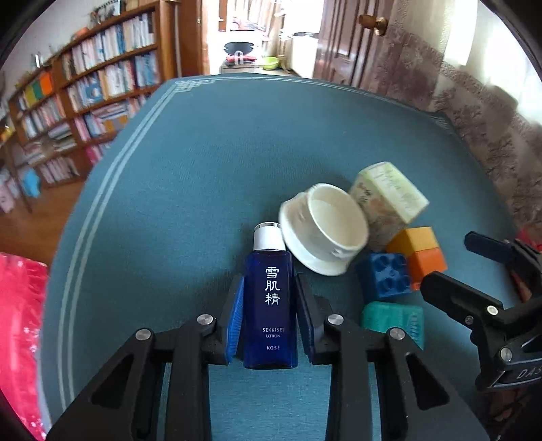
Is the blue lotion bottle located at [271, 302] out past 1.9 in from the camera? Yes.
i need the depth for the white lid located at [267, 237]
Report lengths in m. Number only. 0.122
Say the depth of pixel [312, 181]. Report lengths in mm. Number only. 183
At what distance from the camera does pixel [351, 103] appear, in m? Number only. 0.312
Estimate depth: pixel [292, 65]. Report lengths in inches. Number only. 123.5
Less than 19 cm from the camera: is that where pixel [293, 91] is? No.
